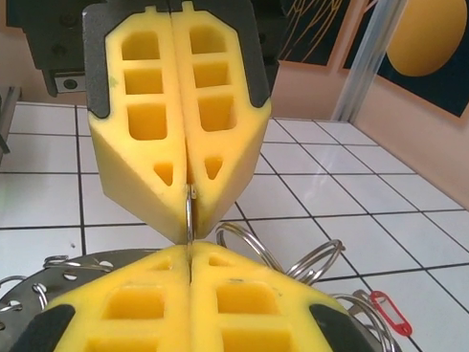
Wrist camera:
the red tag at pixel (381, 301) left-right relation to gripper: right
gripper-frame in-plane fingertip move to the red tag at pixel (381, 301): right: 21 centimeters, down: 27 centimeters
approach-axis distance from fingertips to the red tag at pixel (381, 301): 20 centimeters
